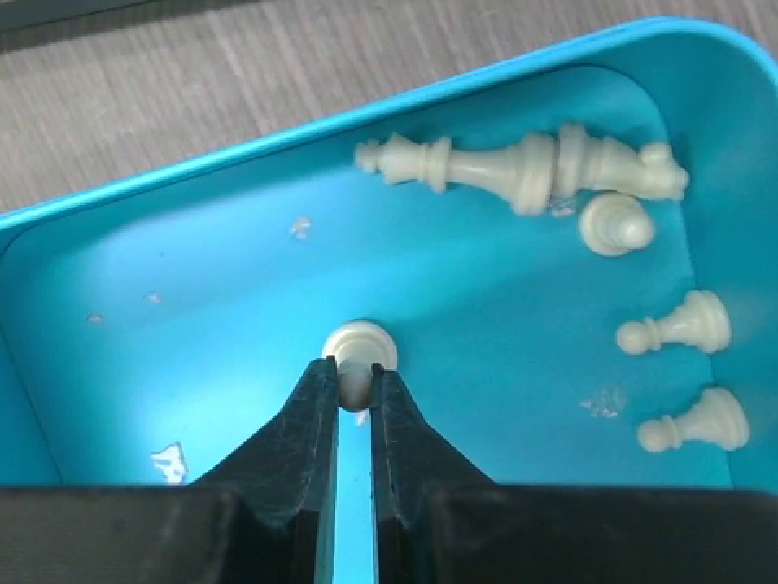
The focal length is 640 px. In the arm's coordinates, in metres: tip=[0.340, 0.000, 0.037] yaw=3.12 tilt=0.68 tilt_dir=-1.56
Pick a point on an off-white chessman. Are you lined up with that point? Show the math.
Off-white chessman: pixel (547, 165)
Spot straight below the gripper: (355, 378)
Error right in the picture ≈ 0.042 m
Error up in the picture ≈ 0.049 m
Picture right, in the arm's axes = (cos(yaw), sin(yaw)) = (cos(3.12), sin(3.12)) = (-1.000, 0.022)
Picture up, in the arm's axes = (-sin(yaw), cos(yaw)) = (-0.022, -1.000)
Move = error right × picture right + error up × picture up = 0.042 × (-1.000, 0.022) + 0.049 × (-0.022, -1.000) = (-0.043, -0.048) m
Goal = tip + move = (0.340, 0.000) + (-0.043, -0.048) = (0.297, -0.048) m
Distance to move = √((-0.043)² + (-0.048)²) = 0.064 m
Lined up (within 0.02 m)? 0.064 ≥ 0.02, so no
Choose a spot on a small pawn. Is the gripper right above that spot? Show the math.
Small pawn: pixel (616, 225)
Spot straight below the gripper: (355, 378)
Error right in the picture ≈ 0.061 m
Error up in the picture ≈ 0.035 m
Picture right, in the arm's axes = (cos(yaw), sin(yaw)) = (cos(3.12), sin(3.12)) = (-1.000, 0.022)
Picture up, in the arm's axes = (-sin(yaw), cos(yaw)) = (-0.022, -1.000)
Move = error right × picture right + error up × picture up = 0.061 × (-1.000, 0.022) + 0.035 × (-0.022, -1.000) = (-0.062, -0.034) m
Goal = tip + move = (0.340, 0.000) + (-0.062, -0.034) = (0.278, -0.034) m
Distance to move = √((-0.062)² + (-0.034)²) = 0.071 m
Lined up (within 0.02 m)? 0.071 ≥ 0.02, so no
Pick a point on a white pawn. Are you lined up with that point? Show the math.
White pawn: pixel (716, 420)
Spot straight below the gripper: (355, 378)
Error right in the picture ≈ 0.089 m
Error up in the picture ≈ -0.012 m
Picture right, in the arm's axes = (cos(yaw), sin(yaw)) = (cos(3.12), sin(3.12)) = (-1.000, 0.022)
Picture up, in the arm's axes = (-sin(yaw), cos(yaw)) = (-0.022, -1.000)
Move = error right × picture right + error up × picture up = 0.089 × (-1.000, 0.022) + (-0.012) × (-0.022, -1.000) = (-0.089, 0.014) m
Goal = tip + move = (0.340, 0.000) + (-0.089, 0.014) = (0.251, 0.014) m
Distance to move = √((-0.089)² + 0.014²) = 0.090 m
Lined up (within 0.02 m)? 0.090 ≥ 0.02, so no
